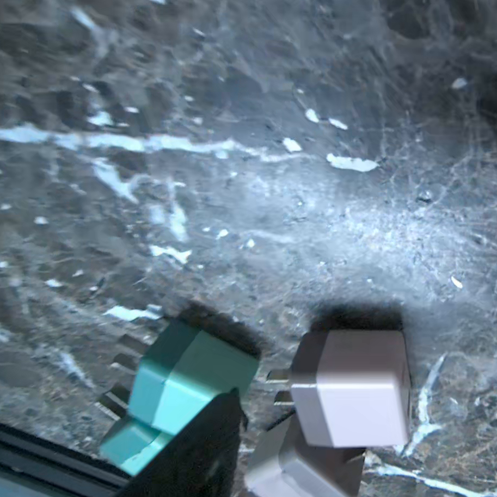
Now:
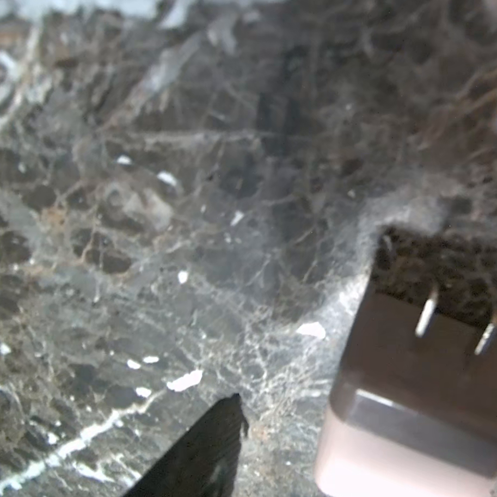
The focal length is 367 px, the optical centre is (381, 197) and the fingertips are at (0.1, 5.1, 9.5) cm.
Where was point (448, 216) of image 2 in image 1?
out of view
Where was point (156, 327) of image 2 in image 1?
[380, 104]
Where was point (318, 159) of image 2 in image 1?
out of view
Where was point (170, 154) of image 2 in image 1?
out of view
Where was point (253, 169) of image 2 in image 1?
out of view
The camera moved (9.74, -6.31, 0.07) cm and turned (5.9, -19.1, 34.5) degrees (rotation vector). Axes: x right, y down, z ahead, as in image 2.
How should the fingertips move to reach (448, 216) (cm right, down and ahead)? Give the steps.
In image 1: out of view, so can't triangulate
Estimated depth ≈ 8.3 cm
Right of the camera = (x − centre x) × depth ÷ focal length = (448 − 381) × 8.3 ÷ 367 = 1.5 cm
Down from the camera = (y − centre y) × depth ÷ focal length = (216 − 197) × 8.3 ÷ 367 = 0.4 cm
From the fingertips = (right, down, depth) − fingertips = (1.5, 0.4, 8.3) − (0.1, 5.1, 9.5) = (1.4, -4.7, -1.2) cm
Between the fingers? no
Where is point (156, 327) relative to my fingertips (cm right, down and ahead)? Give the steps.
In image 1: (380, 104)
Lens distortion: small
Corrected for the turn = (380, 104) rotated by (-5.9, 19.1, -34.5) degrees = (454, 120)
Disparity in x = 454 − 156 = 298 px
Pixels from centre = 454 − 381 = 73 px
Depth = (focal length × move right − pixels from centre × move ahead) ÷ disparity = (367 × 9.74 − 73 × 0.07) ÷ 298 = (3574.58 − 5.11) ÷ 298 = 3569.47 ÷ 298 = 12.0 cm
Right of the camera ≈ -7.4 cm
Down from the camera ≈ 4.0 cm
From the fingertips = (right, down, depth) − fingertips = (-7.4, 4.0, 12.0) − (0.1, 5.1, 9.5) = (-7.5, -1.1, 2.5) cm
Between the fingers? no
